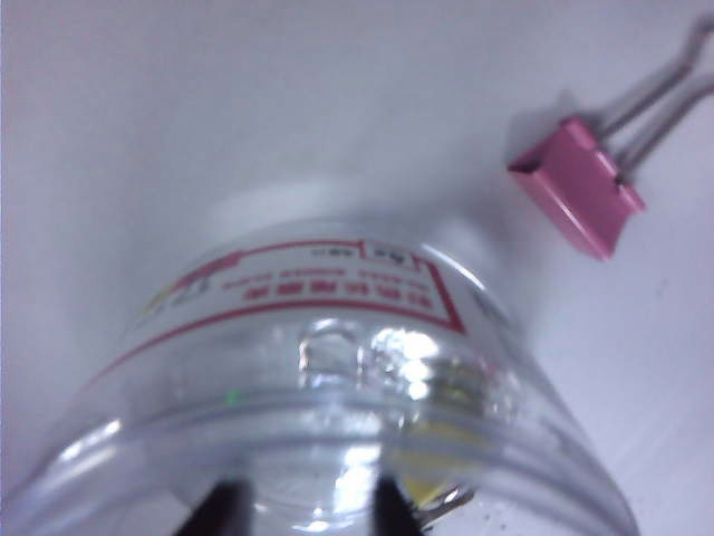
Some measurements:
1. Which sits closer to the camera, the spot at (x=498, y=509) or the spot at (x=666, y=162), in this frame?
Pretty sure it's the spot at (x=666, y=162).
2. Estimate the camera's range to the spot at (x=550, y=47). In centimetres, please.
It's 10.3 centimeters away.
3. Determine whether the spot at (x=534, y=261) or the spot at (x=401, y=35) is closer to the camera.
Closer: the spot at (x=401, y=35)
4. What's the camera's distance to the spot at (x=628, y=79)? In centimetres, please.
Approximately 10.6 centimeters.
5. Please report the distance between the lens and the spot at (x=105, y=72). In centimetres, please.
Somewhere near 9.9 centimeters.
